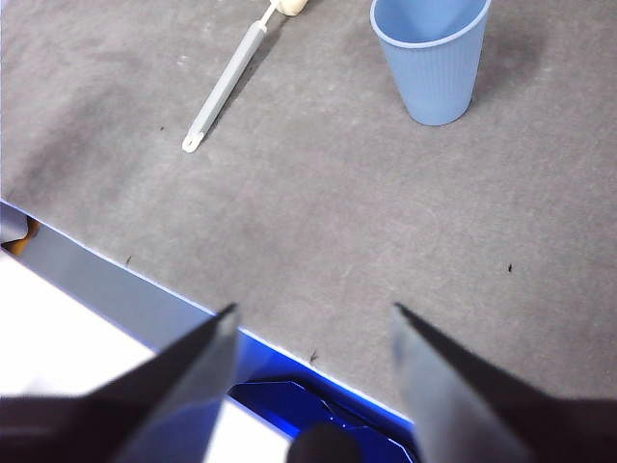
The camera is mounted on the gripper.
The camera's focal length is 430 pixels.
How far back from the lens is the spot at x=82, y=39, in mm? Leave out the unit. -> 624
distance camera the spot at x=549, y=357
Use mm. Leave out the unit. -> 291
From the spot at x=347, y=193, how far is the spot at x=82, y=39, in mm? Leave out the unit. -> 494
